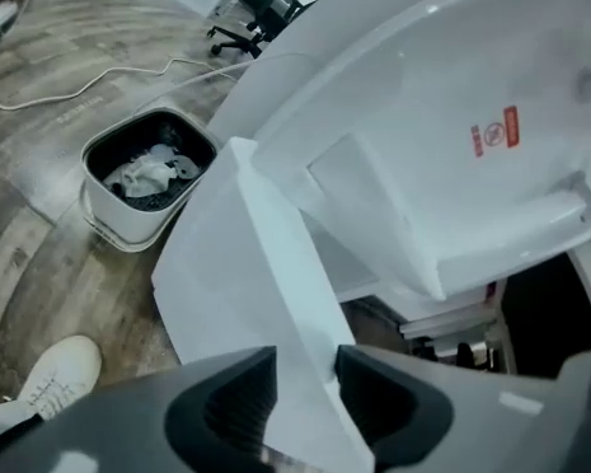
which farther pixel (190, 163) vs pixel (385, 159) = pixel (190, 163)
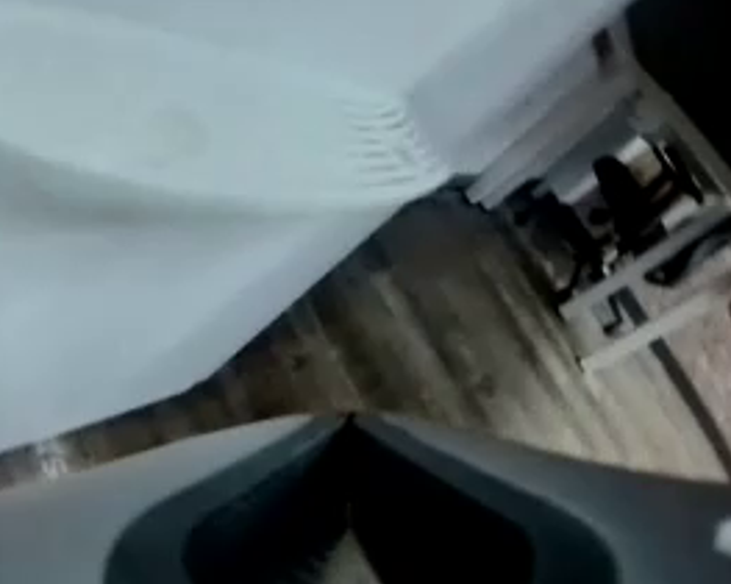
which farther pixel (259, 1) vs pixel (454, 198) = pixel (454, 198)
